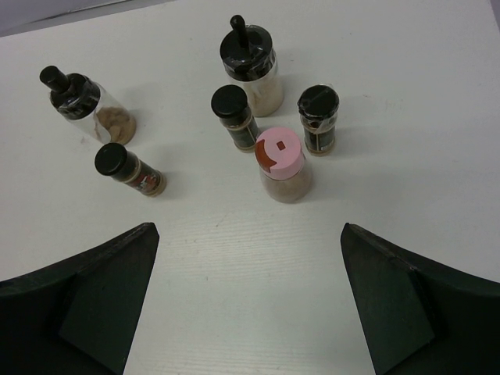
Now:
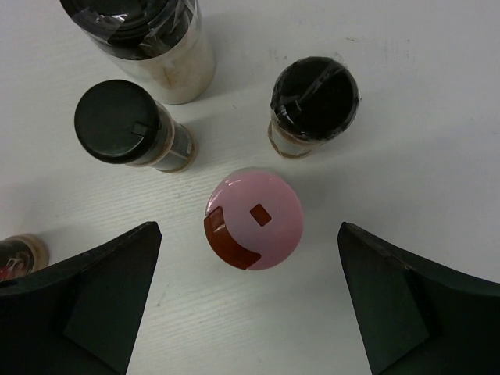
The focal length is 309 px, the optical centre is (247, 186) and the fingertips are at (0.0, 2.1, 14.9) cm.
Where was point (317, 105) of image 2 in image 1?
[317, 103]
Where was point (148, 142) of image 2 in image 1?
[239, 111]
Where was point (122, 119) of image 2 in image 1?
[231, 99]
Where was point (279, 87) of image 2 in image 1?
[302, 95]
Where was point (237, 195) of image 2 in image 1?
[271, 135]
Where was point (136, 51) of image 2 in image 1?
[244, 76]
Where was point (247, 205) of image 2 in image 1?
[275, 140]
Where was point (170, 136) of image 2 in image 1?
[249, 118]
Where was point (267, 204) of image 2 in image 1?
[285, 141]
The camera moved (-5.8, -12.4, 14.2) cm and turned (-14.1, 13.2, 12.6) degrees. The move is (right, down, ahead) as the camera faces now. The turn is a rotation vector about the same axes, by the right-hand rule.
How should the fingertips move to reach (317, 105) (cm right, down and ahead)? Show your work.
Same point in image 1: (317, 103)
Lens distortion: small
With the camera's turn undone = (317, 103) rotated by (14.1, -13.2, -12.6) degrees = (218, 10)
Shift in x = 218 - 317 = -99 px
Pixels from centre = 218 - 247 = -29 px
Depth = (focal length · move right - pixels from centre · move ahead) / shift = (309 · (-5.8) - (-29) · 14.2) / (-99) = (-1792.2 - (-411.8)) / (-99) = -1380.4 / (-99) = 13.9 cm
Right of the camera = (x - centre x) · depth / focal length = (317 - 247) · 13.9 / 309 = 3.1 cm
Down from the camera = (y - centre y) · depth / focal length = (105 - 186) · 13.9 / 309 = -3.6 cm
From the fingertips = (right, down, depth) - fingertips = (3.1, -3.6, 13.9) - (0.0, 2.1, 14.9) = (3.1, -5.7, -1.0) cm
Between the fingers? no
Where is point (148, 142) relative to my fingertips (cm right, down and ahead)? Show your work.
Same point in image 1: (239, 111)
Lens distortion: small
With the camera's turn undone = (239, 111) rotated by (14.1, -13.2, -12.6) degrees = (134, 31)
Shift in y = 31 - 142 = -111 px
Pixels from centre = 31 - 186 = -155 px
Depth = (focal length · move down - pixels from centre · move ahead) / shift = (309 · (-12.4) - (-155) · 14.2) / (-111) = (-3831.6 - (-2201)) / (-111) = -1630.6 / (-111) = 14.7 cm
Right of the camera = (x - centre x) · depth / focal length = (148 - 247) · 14.7 / 309 = -4.7 cm
Down from the camera = (y - centre y) · depth / focal length = (142 - 186) · 14.7 / 309 = -2.1 cm
From the fingertips = (right, down, depth) - fingertips = (-4.7, -2.1, 14.7) - (0.0, 2.1, 14.9) = (-4.7, -4.2, -0.2) cm
Between the fingers? no
